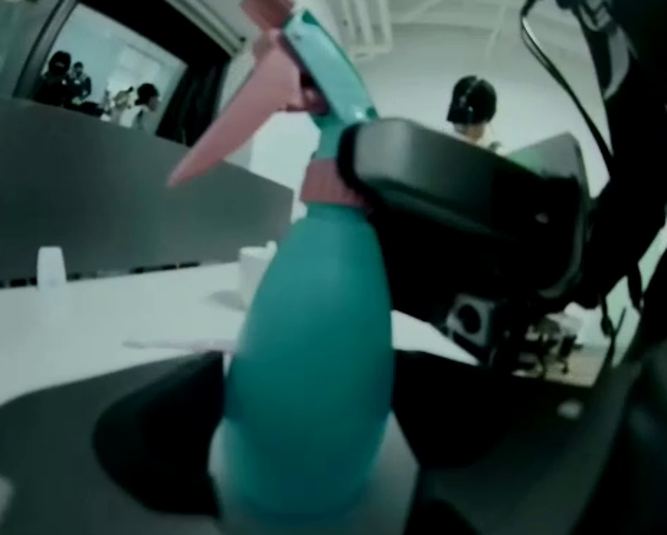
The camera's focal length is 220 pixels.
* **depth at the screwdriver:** screwdriver not found
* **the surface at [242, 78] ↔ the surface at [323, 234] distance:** 1092 mm
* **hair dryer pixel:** not visible
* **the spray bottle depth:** 61 mm
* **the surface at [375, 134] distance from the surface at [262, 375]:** 87 mm
